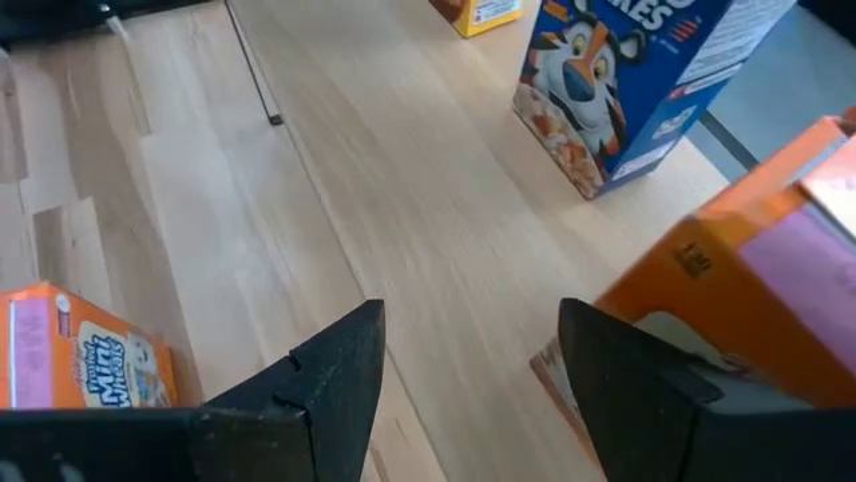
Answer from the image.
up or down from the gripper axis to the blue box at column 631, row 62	up
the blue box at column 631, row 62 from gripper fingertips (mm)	114
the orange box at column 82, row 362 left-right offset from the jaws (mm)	left: 182
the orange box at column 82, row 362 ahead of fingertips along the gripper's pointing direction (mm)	78
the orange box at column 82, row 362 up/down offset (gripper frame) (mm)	down: 72
